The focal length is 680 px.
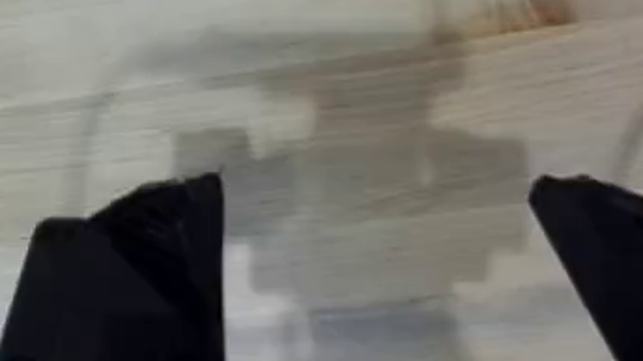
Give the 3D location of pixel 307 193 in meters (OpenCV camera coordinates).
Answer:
(-0.009, 0.007, 0.385)

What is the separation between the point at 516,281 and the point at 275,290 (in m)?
0.132

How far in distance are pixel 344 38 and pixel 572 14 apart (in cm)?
12.0

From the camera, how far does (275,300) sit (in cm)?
39.1

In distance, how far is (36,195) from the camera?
14.89 inches

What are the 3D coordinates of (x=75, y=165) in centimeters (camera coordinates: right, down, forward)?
(-14.1, -0.8, 37.7)

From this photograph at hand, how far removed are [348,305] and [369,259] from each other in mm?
29

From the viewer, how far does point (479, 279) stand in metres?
0.395

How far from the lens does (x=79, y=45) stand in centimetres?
37.0

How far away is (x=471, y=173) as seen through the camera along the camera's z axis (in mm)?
388

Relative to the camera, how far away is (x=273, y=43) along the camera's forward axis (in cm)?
37.5

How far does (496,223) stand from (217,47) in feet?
0.594

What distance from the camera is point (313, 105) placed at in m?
0.380

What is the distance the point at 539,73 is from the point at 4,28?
0.299 m

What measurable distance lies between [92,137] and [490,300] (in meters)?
0.240

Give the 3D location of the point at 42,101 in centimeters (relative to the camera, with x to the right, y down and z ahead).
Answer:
(-16.0, -4.5, 37.2)

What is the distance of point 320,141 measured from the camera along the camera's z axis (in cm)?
38.2

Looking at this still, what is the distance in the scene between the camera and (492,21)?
14.94 inches
